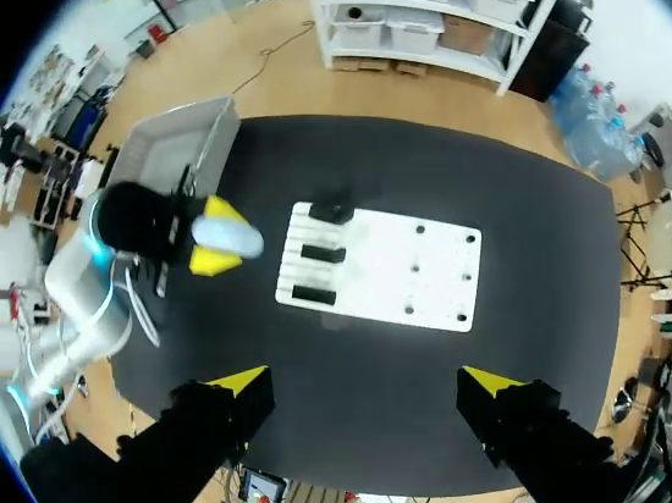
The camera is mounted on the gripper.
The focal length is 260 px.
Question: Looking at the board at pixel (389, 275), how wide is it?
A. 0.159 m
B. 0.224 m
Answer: A

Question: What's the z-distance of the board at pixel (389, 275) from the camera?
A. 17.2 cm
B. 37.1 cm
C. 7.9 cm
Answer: B

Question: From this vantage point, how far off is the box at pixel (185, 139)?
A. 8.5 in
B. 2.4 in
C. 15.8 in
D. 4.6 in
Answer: C

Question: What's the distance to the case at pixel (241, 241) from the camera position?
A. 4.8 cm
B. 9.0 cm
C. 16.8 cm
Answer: C

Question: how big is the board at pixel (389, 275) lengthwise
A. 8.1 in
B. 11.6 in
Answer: B

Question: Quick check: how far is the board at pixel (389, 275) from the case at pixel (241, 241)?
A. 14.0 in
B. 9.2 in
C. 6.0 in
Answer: B

